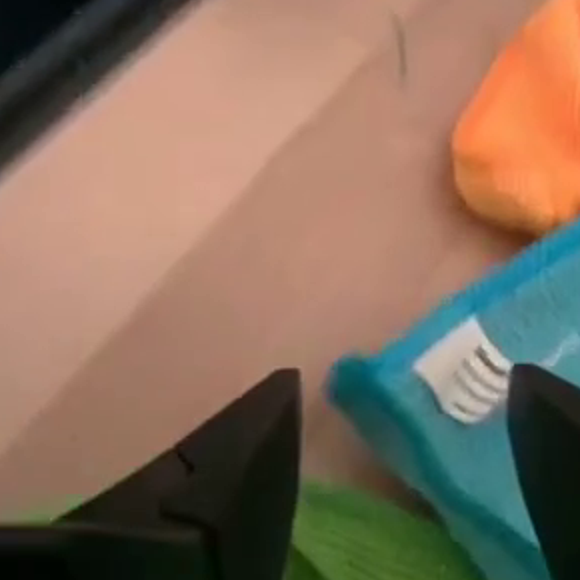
Camera distance of the white tag? approximately 11.8 centimetres
How wide is the white tag, so I know how far to open the claw? approximately 1.5 centimetres
